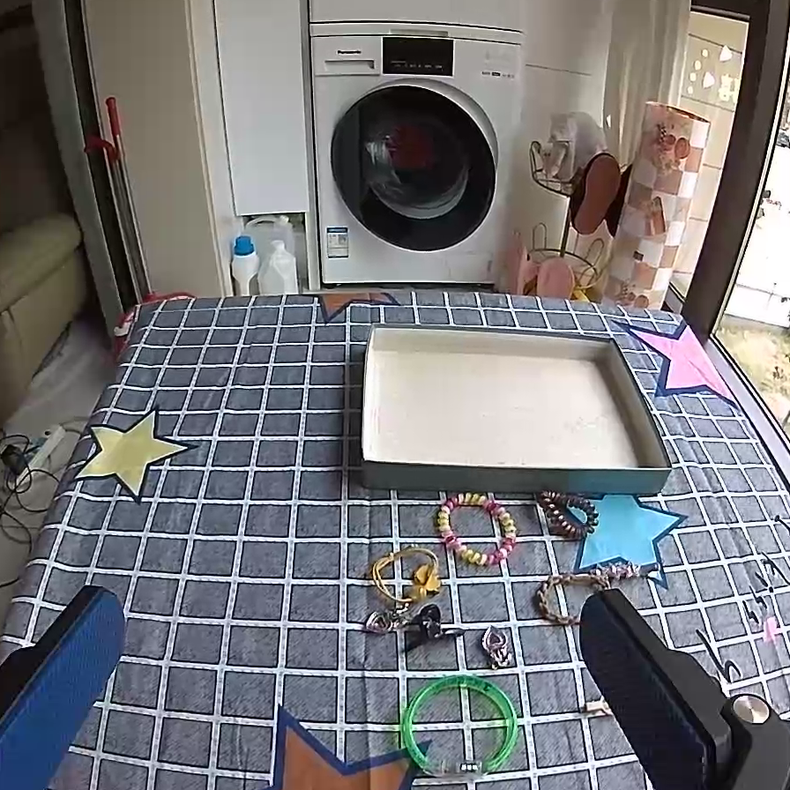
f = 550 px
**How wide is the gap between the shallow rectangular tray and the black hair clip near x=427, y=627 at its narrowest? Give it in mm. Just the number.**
116

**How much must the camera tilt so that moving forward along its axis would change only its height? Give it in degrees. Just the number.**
49

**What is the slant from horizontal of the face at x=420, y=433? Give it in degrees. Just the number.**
2

